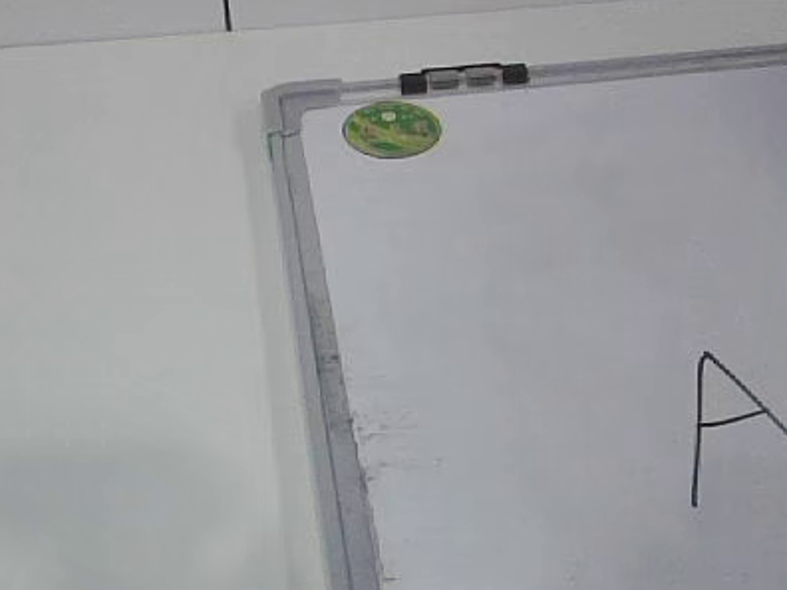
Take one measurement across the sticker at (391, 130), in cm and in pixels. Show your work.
Real size ≈ 5.3 cm
Endpoints: (344, 130), (440, 130)
Size in pixels = 440 − 344 = 96 px
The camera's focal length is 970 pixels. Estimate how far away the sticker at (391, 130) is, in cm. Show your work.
Distance from the camera = focal length × real size / size in pixels = 970 × 5.3 / 96 = 53.6 cm
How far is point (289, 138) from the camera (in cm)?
53.9
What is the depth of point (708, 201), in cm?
49.8
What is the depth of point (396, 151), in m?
0.530
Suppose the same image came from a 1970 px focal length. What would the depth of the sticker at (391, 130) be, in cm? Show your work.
Distance from the camera = focal length × real size / size in pixels = 1970 × 5.3 / 96 = 108.8 cm
